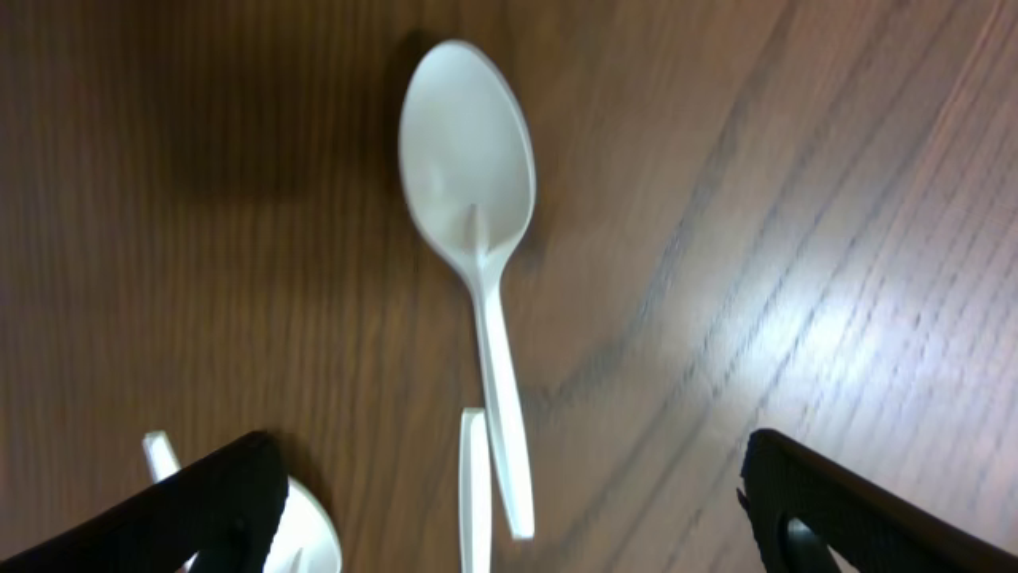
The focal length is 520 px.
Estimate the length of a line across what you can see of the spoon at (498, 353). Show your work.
True size ~ 16.9 cm
Endpoints: (446, 41), (529, 537)
Apparent size = sqrt((529 - 446)**2 + (537 - 41)**2) = 503 px
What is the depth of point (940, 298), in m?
0.156
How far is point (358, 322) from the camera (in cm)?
17.1
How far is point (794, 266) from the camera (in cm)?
15.7
